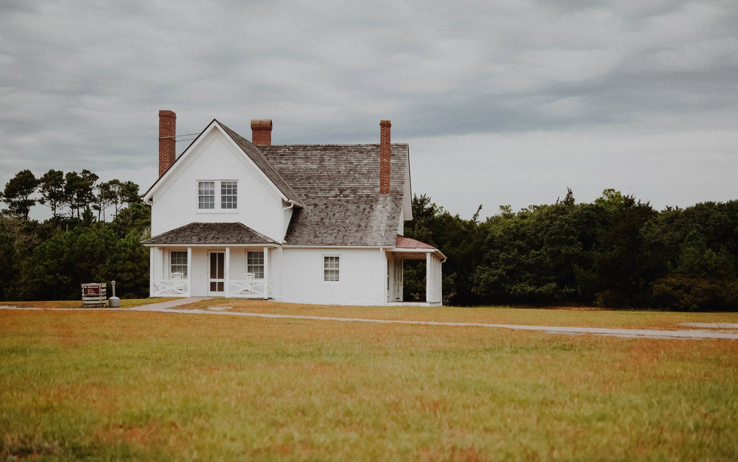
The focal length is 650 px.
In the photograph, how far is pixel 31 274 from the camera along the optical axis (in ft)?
147

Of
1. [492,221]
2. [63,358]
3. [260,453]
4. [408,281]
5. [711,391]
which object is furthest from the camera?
[492,221]

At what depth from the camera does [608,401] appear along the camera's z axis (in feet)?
24.1

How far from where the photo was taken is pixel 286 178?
35531mm

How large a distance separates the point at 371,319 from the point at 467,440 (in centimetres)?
1432

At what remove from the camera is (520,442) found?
568 centimetres

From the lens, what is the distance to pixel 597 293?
40219 millimetres

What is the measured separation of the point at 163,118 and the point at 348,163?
1017 centimetres

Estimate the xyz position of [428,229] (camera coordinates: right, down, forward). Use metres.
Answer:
(4.16, -0.12, 44.81)

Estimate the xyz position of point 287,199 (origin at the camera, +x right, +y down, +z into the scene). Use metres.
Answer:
(-3.93, -1.53, 31.30)

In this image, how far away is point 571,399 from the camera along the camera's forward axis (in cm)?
745

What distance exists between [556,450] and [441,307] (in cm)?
2504

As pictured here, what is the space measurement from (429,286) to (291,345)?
20.6 meters

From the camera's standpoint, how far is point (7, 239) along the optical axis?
166ft

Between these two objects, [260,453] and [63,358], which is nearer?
[260,453]

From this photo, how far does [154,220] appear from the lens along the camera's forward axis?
3262 centimetres

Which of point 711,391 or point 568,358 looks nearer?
point 711,391

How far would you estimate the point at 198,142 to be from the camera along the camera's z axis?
1253 inches

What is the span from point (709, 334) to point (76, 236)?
1685 inches

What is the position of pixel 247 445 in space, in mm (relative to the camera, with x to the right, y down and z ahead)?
(-1050, 1851, 5586)

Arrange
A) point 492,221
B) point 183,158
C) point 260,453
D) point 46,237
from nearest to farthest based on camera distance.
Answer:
point 260,453 < point 183,158 < point 492,221 < point 46,237

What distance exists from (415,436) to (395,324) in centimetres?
1214

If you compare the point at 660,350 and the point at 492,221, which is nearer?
the point at 660,350
